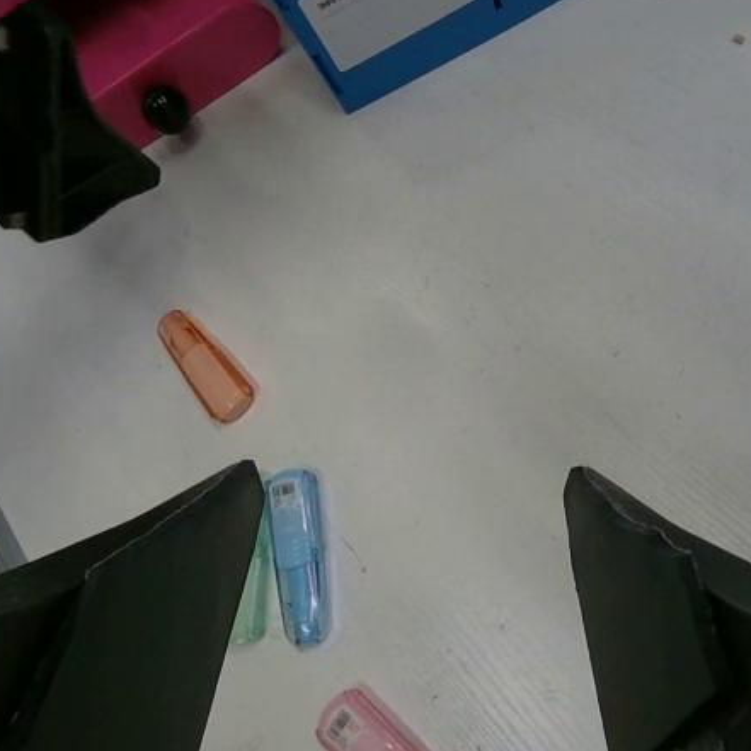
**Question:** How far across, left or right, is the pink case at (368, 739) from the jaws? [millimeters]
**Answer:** left 24 mm

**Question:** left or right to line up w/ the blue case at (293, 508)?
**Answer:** left

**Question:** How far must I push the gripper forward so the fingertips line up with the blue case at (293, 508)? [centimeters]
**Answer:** 8.7 cm

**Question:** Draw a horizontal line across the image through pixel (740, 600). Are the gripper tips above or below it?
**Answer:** above

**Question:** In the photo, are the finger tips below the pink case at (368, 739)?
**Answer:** no

